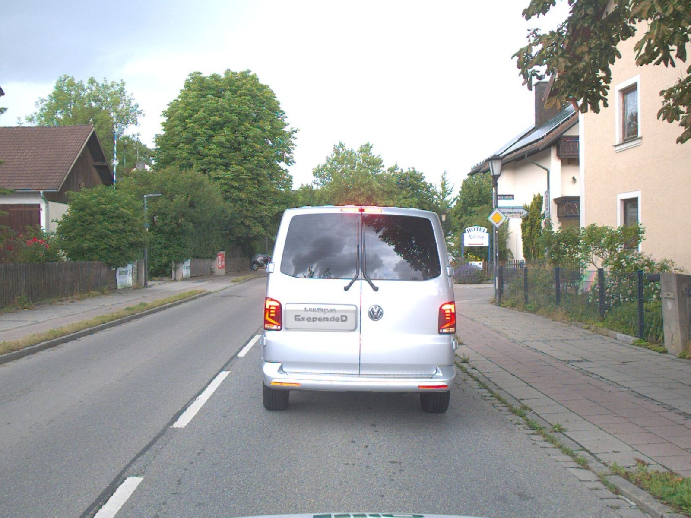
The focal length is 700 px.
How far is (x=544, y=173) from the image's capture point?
129ft

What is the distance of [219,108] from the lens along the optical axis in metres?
49.3

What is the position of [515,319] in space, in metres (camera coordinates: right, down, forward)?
(3.82, 1.29, 15.76)

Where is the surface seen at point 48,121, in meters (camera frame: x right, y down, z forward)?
(-19.46, -8.62, 45.26)

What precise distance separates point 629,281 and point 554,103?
866cm

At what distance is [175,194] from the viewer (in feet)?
119

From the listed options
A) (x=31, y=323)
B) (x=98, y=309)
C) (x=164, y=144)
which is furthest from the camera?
(x=164, y=144)

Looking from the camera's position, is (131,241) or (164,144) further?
(164,144)

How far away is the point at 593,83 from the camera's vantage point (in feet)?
22.2

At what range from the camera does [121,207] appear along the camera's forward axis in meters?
24.9

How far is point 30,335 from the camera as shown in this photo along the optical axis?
11855mm

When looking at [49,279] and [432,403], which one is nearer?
[432,403]

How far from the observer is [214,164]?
160ft

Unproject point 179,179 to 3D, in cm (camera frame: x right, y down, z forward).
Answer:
(-1028, -470, 4286)

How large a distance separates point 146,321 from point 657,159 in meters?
12.7

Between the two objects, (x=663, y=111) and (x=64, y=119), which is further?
(x=64, y=119)

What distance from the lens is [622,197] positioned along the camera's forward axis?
18.9m

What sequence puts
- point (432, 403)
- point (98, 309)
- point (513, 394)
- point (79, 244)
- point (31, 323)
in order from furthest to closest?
point (79, 244)
point (98, 309)
point (31, 323)
point (513, 394)
point (432, 403)

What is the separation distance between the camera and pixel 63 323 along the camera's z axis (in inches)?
575

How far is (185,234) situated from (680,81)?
31.4m

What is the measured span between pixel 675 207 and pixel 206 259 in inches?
1272

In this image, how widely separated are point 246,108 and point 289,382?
150 feet

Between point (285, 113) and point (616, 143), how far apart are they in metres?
38.5
